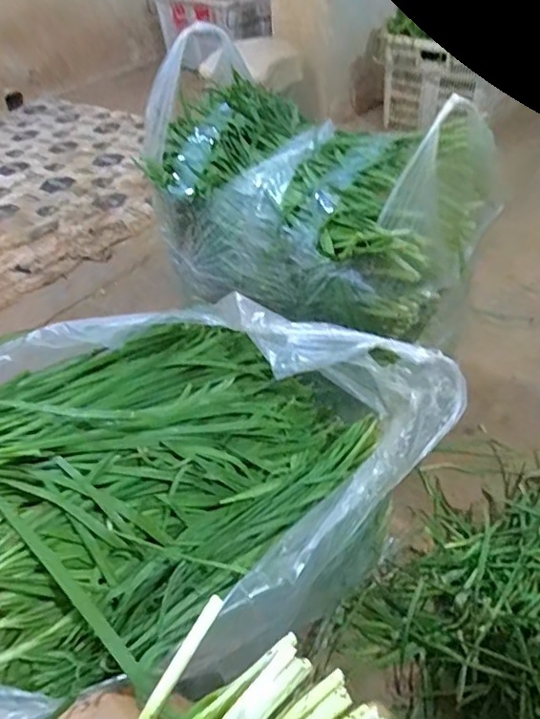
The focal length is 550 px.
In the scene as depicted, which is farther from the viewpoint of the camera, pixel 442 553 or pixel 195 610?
pixel 442 553

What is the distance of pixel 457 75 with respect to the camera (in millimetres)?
2125

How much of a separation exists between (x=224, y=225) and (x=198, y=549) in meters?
0.493

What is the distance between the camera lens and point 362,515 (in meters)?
0.563

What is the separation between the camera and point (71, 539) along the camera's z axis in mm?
501

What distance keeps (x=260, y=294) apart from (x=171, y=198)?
0.713 feet

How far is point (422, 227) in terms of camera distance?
0.685 m

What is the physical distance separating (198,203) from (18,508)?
53.2 cm

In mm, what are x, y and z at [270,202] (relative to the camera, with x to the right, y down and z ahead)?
(1, -230, 799)

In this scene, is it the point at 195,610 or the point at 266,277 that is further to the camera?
the point at 266,277

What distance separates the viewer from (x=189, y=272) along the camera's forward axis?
0.963 metres

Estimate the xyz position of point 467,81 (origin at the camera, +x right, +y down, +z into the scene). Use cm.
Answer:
(76.8, -107.9, 211.7)

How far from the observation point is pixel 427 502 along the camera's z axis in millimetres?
1031

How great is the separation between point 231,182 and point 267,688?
2.349 ft

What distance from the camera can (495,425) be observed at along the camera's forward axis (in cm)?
119.6

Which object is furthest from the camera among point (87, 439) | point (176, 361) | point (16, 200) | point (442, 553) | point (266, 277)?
point (16, 200)

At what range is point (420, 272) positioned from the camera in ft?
2.277

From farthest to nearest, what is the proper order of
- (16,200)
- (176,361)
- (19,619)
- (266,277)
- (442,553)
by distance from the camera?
(16,200)
(442,553)
(266,277)
(176,361)
(19,619)

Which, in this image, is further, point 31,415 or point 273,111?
point 273,111

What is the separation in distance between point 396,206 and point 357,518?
0.378 m

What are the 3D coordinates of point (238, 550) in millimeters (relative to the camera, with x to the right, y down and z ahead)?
(-31, 189, 539)

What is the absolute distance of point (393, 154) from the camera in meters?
0.750

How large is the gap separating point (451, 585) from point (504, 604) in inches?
3.46
